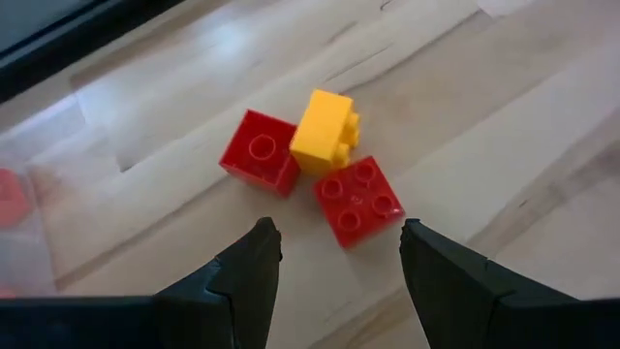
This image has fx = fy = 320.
Q: Starting from the current fingertip position, how should the arm move in the gripper frame to reach the small yellow block @ x=325, y=137? Reply in plain English.
A: 0 centimeters to the left, 3 centimeters up and 4 centimeters forward to get there.
Q: Quick sanity check: is the small red cube @ x=15, y=208 closer than 25 centimeters to the end effector tips? Return a boolean.
A: True
